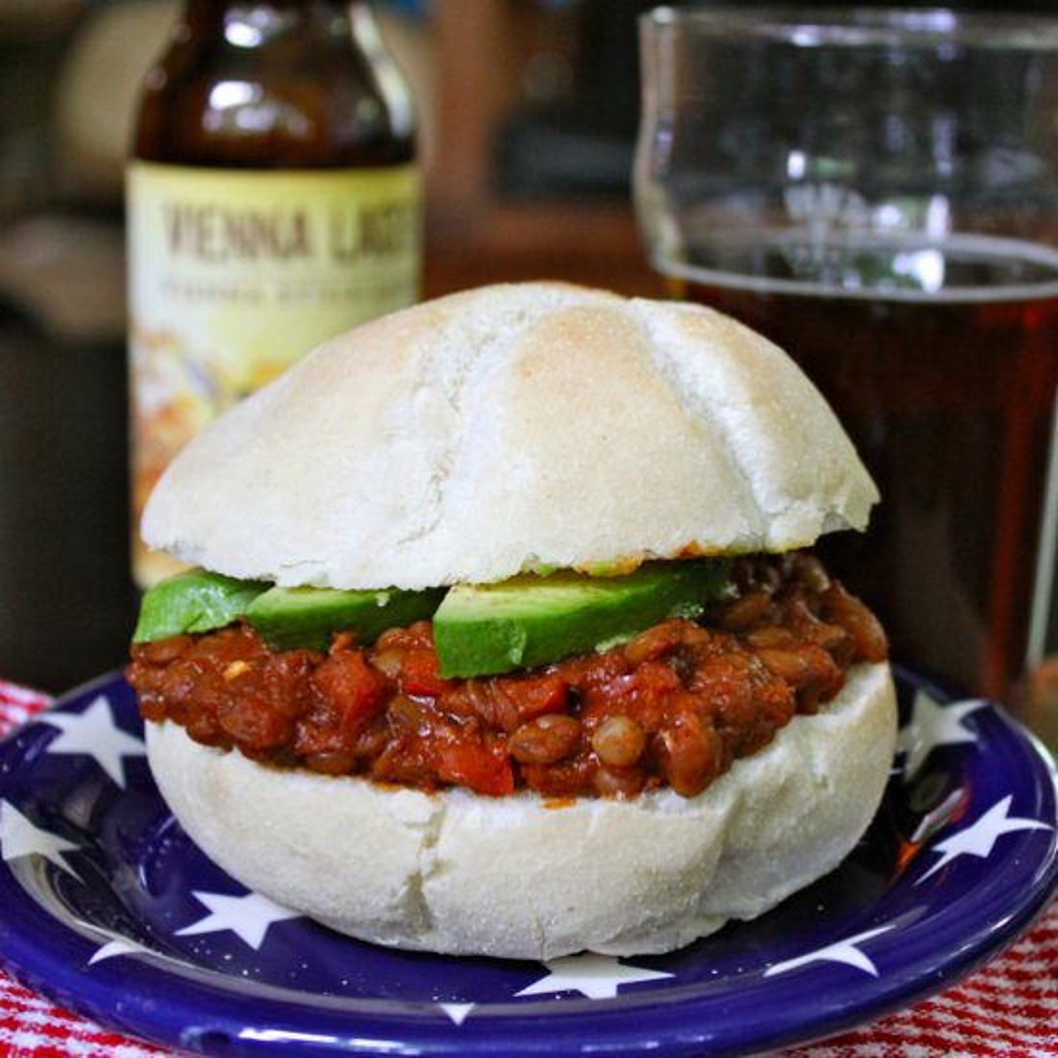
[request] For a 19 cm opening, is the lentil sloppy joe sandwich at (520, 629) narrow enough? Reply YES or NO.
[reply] YES
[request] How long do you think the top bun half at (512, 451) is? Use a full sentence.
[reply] The estimate for the length of the top bun half at (512, 451) is 10.5 cm.
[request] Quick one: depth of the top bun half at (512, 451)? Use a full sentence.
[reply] The distance between the lens and the top bun half at (512, 451) is 38.1 cm.
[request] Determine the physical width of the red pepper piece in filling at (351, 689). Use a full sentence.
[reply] The real-world width of the red pepper piece in filling at (351, 689) is close to 0.9 cm.
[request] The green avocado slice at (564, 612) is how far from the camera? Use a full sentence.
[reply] The estimated depth of the green avocado slice at (564, 612) from the camera is 37.3 cm.
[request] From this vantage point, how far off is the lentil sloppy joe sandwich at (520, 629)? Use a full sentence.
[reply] In camera coordinates, the lentil sloppy joe sandwich at (520, 629) has a depth of 37.0 cm.
